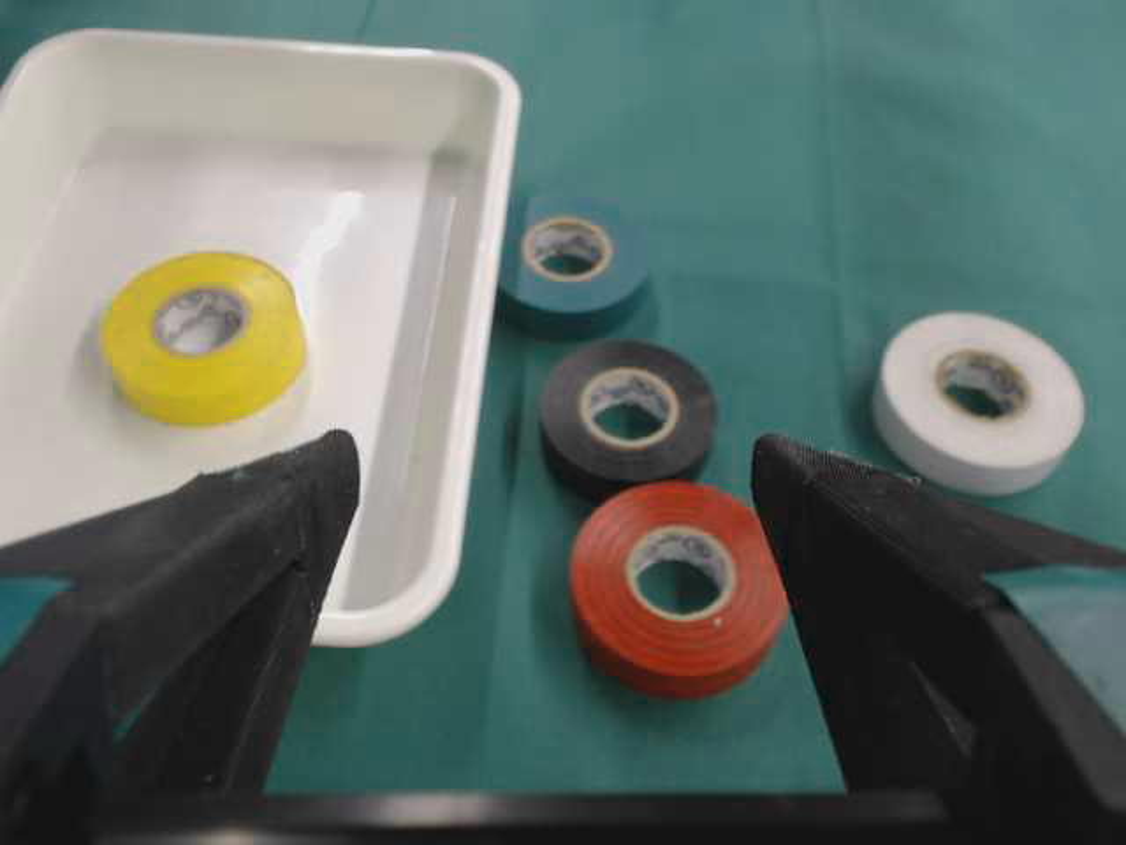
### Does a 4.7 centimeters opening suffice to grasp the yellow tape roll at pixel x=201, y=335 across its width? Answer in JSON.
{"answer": false}

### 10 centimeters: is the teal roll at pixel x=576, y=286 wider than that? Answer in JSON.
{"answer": false}

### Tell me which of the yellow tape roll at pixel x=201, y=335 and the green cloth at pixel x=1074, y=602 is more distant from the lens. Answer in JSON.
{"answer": "yellow tape roll"}

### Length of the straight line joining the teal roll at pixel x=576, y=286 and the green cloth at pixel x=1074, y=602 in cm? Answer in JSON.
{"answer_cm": 36.9}

